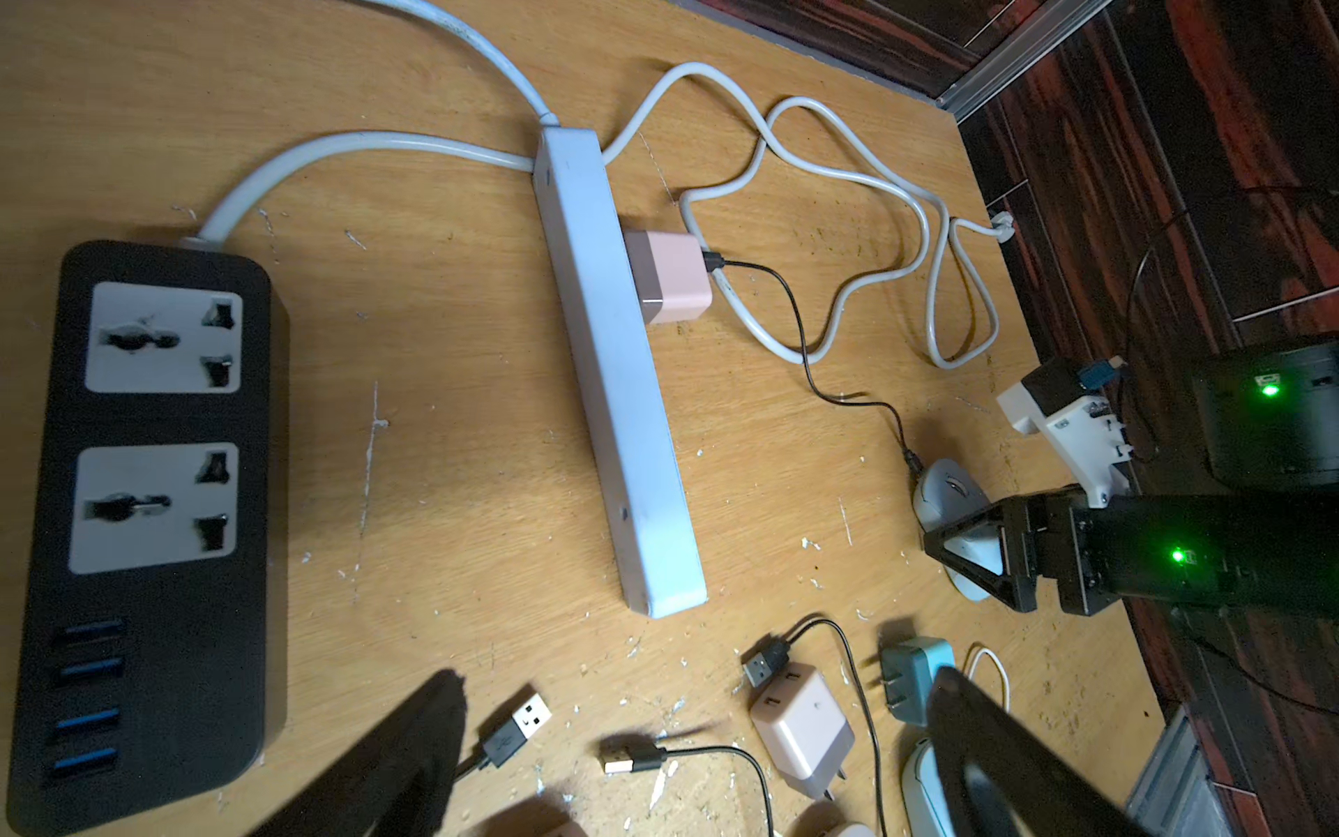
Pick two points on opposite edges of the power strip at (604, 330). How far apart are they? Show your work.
Real size ≈ 22.0 cm
Edge pixels: (558, 127), (670, 614)
Apparent size = √((670 - 558)² + (614 - 127)²) = 500 px
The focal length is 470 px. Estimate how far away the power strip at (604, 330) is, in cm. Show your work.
Depth = focal length × real size / apparent size = 470 × 22.0 / 500 = 20.7 cm
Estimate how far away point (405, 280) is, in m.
0.217
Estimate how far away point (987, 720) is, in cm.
7.7
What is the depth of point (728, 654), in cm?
26.0
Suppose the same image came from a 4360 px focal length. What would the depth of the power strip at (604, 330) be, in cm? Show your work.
Depth = focal length × real size / apparent size = 4360 × 22.0 / 500 = 191.8 cm
